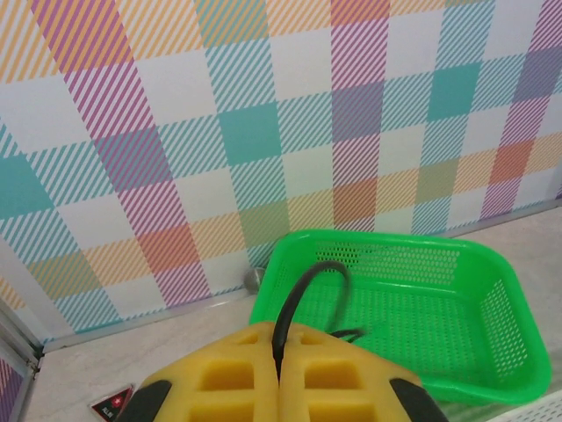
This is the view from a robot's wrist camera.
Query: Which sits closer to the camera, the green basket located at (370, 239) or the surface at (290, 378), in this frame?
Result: The surface at (290, 378).
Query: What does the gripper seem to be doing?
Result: Handling a dark, flexible cable-like item
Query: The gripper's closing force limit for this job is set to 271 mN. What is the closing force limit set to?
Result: 271 mN
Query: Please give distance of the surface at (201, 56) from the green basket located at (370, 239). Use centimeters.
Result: 39.7 cm.
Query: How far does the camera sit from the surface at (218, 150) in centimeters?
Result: 52.4 cm.
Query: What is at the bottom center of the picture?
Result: It is a pair of yellow gripper fingers with recessed pockets in them.
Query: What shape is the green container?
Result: It is roughly rectangular with rounded corners.
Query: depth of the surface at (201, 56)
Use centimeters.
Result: 44.5 cm.
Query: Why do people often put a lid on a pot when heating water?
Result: A lid keeps heat in, so the water boils faster.
